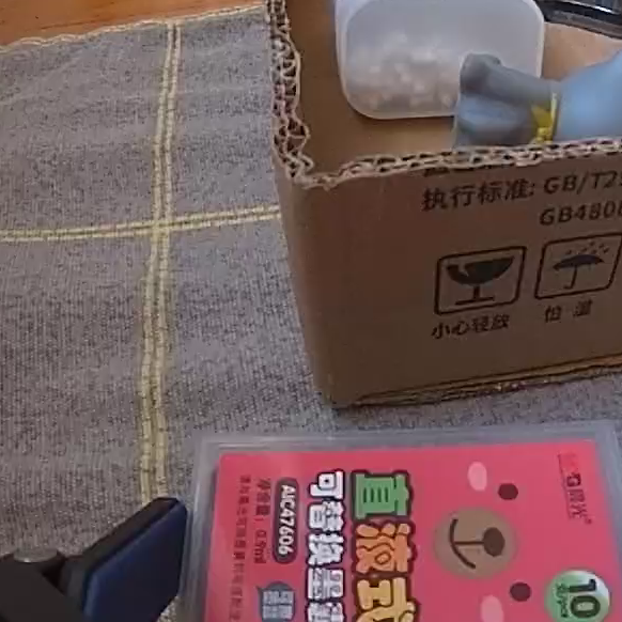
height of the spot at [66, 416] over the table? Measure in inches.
0.0 inches
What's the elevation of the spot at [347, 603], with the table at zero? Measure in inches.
1.5 inches
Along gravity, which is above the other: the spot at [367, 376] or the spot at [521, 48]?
the spot at [521, 48]
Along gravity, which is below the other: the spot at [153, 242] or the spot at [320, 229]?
the spot at [153, 242]
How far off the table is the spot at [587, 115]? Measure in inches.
2.2 inches
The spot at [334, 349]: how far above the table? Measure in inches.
1.1 inches
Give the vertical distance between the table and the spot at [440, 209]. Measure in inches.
2.6 inches
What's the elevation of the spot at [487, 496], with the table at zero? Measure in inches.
1.5 inches
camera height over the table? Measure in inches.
6.7 inches
